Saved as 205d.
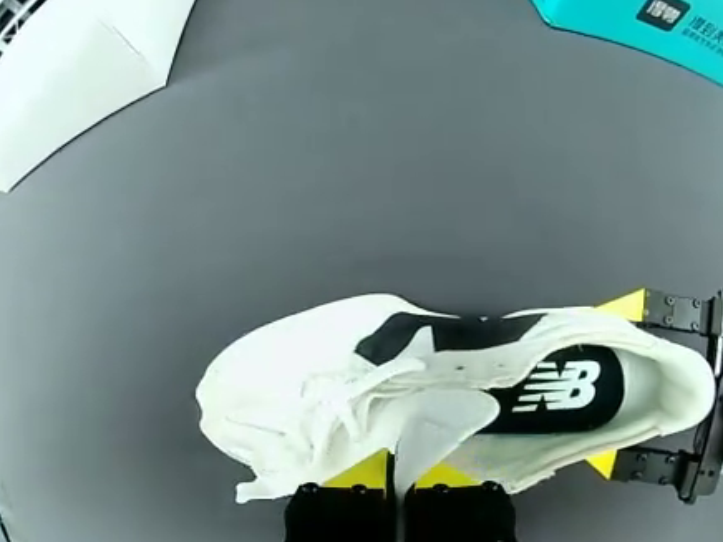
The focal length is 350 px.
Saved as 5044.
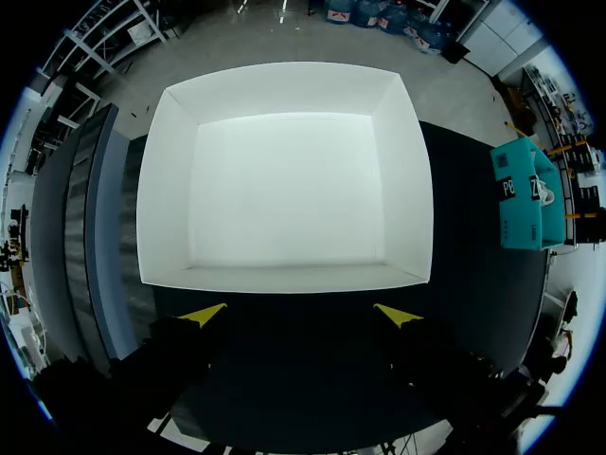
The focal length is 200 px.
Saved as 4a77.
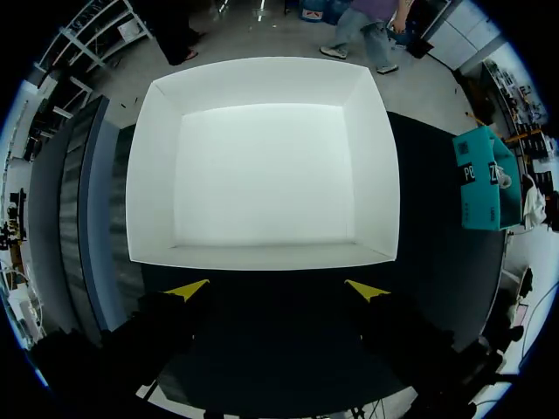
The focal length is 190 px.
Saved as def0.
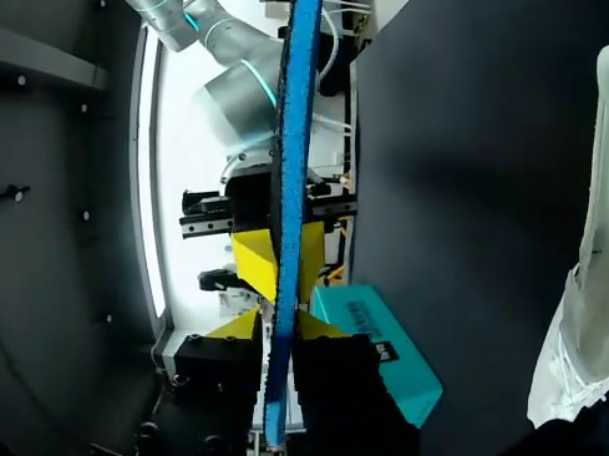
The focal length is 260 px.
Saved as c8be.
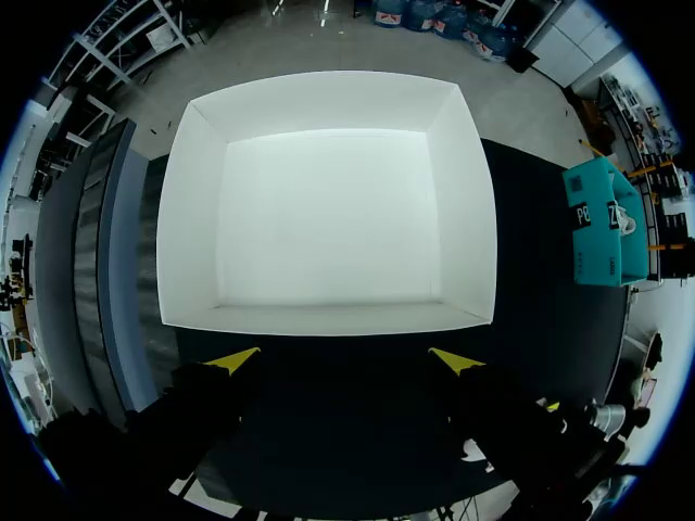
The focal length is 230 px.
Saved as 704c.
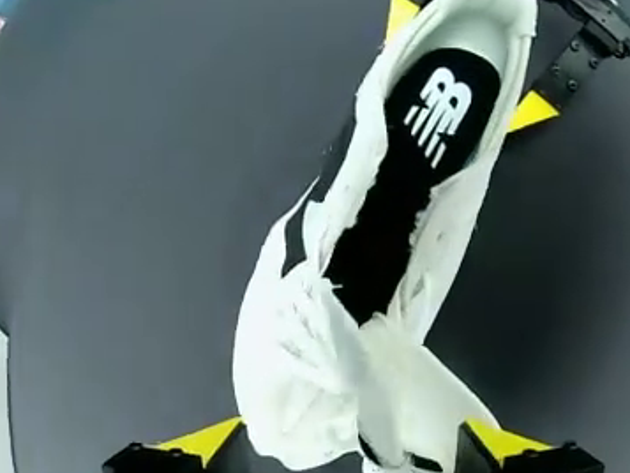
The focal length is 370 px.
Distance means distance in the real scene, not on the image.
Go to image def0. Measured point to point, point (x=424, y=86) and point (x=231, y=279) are 2477 mm apart.
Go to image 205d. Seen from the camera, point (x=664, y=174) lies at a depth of 229 mm.
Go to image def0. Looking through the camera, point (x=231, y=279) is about 2547 mm away.
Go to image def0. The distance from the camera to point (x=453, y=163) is 356 mm.
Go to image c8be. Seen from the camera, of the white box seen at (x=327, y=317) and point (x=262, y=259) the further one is point (x=262, y=259).
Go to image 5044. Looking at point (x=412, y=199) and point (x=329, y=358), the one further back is point (x=329, y=358).
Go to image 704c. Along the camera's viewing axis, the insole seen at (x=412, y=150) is 198 mm out.
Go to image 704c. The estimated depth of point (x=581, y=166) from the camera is 217 mm.
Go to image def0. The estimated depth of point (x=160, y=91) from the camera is 2586 mm.
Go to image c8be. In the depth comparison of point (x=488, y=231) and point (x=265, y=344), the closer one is point (x=488, y=231).
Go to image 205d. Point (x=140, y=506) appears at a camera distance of 229 mm.
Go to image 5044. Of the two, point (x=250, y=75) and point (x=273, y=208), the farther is point (x=273, y=208).
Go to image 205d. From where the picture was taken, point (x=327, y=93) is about 272 mm away.
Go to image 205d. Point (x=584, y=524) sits 186 mm from the camera.
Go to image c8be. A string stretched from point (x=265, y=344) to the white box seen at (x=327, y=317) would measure 145 mm.
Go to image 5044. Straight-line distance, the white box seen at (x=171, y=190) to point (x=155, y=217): 65 mm.
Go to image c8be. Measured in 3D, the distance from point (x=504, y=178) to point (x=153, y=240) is 714 mm.
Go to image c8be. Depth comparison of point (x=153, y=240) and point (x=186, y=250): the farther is point (x=153, y=240).
